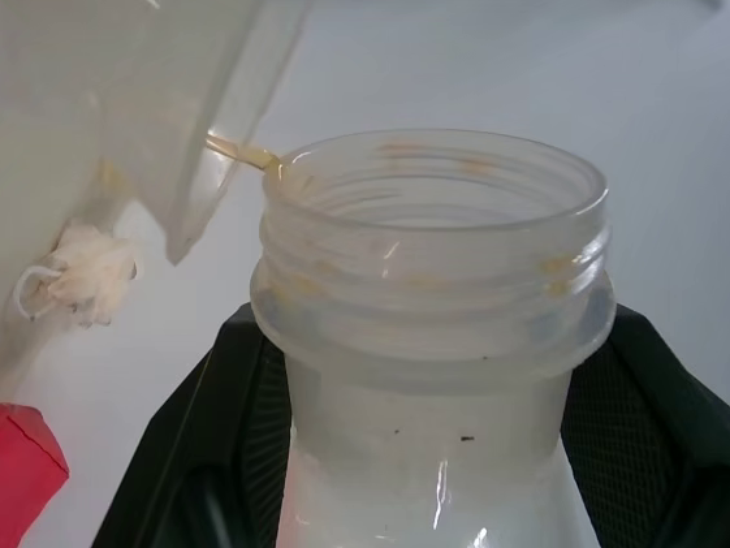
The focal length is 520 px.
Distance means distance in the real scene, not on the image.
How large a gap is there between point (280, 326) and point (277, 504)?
0.026 m

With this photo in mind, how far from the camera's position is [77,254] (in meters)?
0.520

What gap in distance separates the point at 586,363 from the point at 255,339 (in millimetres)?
49

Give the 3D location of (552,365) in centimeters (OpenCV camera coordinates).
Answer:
(2.6, 1.2, 7.1)

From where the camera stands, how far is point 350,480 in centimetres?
8.4

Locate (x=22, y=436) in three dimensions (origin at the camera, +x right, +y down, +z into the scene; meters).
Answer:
(-0.298, 0.142, 0.444)

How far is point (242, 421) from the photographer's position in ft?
0.202

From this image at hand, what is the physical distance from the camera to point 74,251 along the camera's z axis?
0.519m

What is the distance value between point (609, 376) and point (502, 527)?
39mm

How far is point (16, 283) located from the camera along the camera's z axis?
46.5 centimetres

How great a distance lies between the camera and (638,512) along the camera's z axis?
0.219 feet

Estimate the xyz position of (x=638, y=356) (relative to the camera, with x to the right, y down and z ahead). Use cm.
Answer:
(3.7, 1.1, 7.0)

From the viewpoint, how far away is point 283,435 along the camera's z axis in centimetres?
7.6

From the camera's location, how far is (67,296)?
519 mm

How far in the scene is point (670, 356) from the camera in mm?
69

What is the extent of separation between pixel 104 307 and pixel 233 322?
537mm

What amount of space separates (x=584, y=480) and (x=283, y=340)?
50mm
